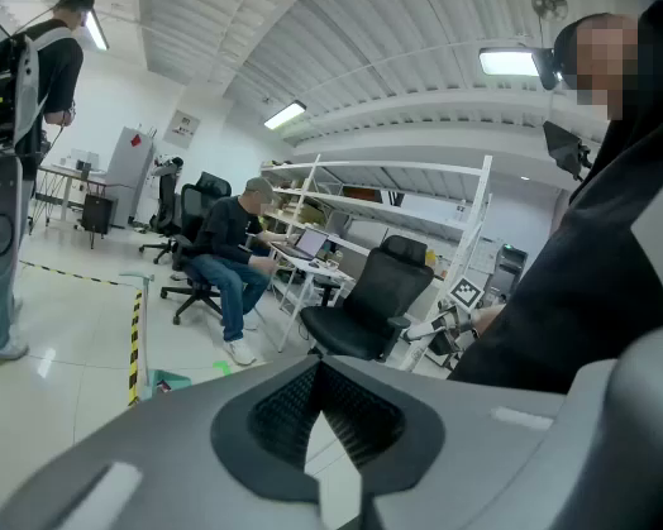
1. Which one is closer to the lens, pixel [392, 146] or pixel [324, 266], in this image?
pixel [324, 266]
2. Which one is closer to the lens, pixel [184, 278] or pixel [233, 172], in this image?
pixel [184, 278]
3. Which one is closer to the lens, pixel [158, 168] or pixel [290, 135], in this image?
pixel [158, 168]
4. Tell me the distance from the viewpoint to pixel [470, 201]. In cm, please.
around 164 cm
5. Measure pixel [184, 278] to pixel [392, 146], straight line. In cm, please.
around 316 cm
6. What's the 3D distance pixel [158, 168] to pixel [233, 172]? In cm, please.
around 191 cm
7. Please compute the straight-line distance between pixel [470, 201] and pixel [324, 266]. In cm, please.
around 157 cm
